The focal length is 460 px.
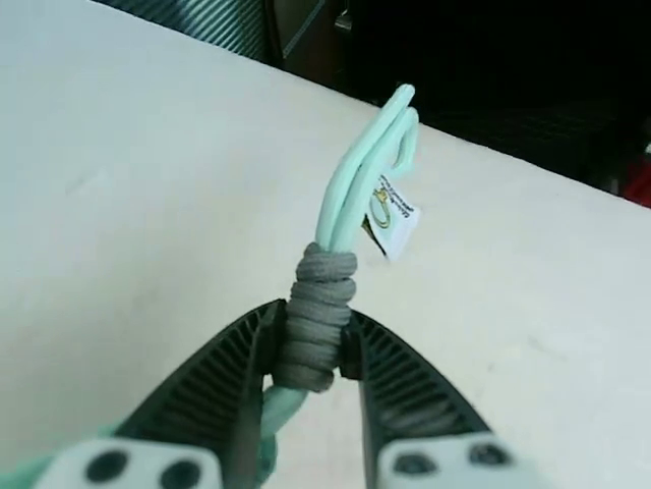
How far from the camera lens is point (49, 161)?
39.5 centimetres

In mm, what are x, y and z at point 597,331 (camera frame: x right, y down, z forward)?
(194, 64, 341)

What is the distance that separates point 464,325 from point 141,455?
0.966 ft

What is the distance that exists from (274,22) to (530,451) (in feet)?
3.748

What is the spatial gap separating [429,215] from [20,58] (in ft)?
1.412

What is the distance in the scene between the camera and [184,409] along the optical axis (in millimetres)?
89

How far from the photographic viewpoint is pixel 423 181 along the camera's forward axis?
0.402 meters

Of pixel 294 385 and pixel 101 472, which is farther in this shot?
pixel 294 385

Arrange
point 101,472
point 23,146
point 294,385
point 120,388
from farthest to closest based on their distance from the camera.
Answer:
point 23,146, point 120,388, point 294,385, point 101,472

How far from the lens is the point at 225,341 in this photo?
0.114 m

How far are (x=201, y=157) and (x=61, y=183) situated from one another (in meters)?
0.116

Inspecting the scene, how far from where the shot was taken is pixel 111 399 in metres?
0.301

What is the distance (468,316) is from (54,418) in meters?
0.288

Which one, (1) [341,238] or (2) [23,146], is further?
(2) [23,146]

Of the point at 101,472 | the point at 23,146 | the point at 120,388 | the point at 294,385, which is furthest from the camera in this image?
the point at 23,146

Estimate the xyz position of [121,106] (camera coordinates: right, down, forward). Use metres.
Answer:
(-0.200, -0.129, 0.431)

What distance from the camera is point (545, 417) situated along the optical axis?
309 mm

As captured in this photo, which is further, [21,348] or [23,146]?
[23,146]

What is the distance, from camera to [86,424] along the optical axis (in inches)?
11.50

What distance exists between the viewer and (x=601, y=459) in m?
0.296

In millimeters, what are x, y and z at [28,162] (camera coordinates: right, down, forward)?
(-262, -70, 393)

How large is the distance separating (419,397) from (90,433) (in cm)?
27.4

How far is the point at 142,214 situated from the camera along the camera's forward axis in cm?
37.4
